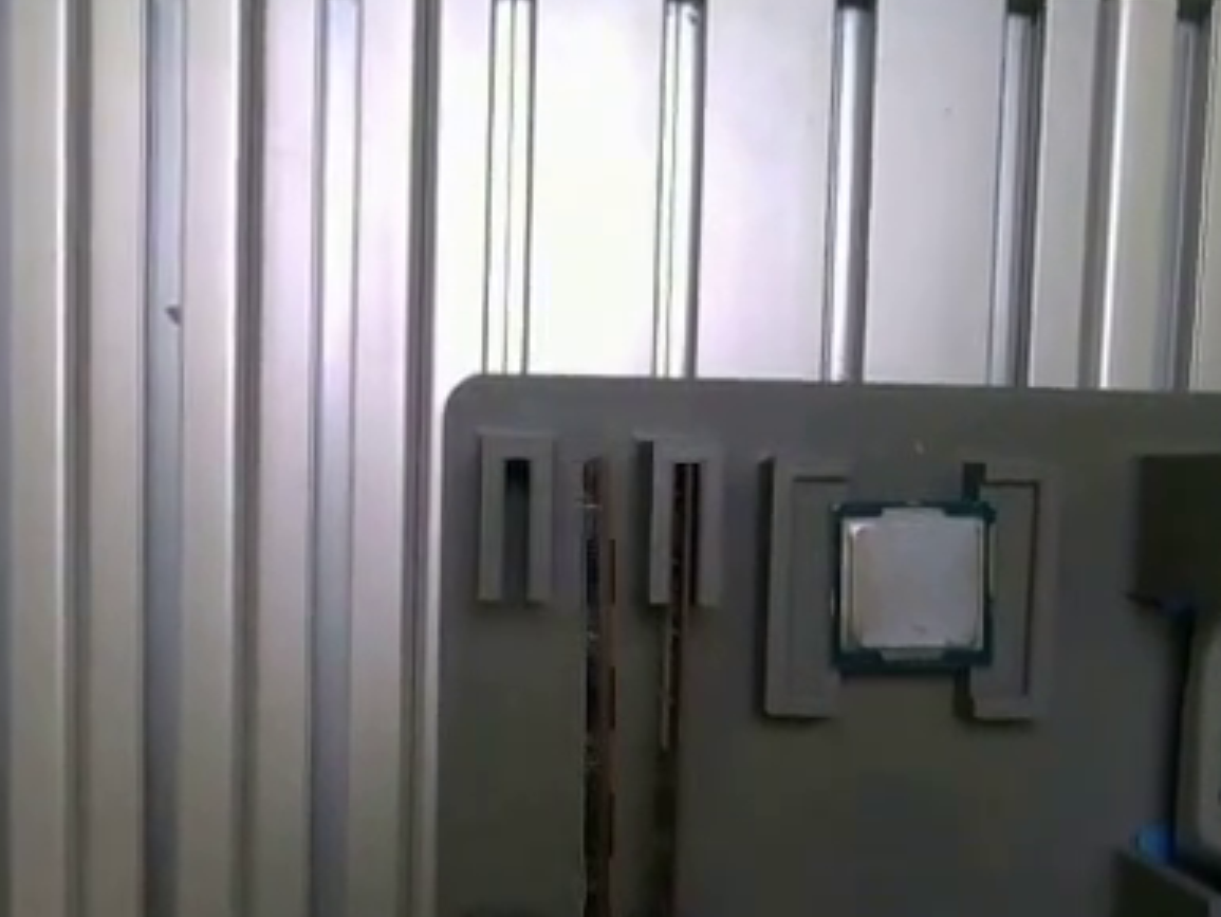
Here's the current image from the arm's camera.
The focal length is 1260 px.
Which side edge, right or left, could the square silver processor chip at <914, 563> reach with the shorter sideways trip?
Right.
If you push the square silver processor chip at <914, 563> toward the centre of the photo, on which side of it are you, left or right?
Right.
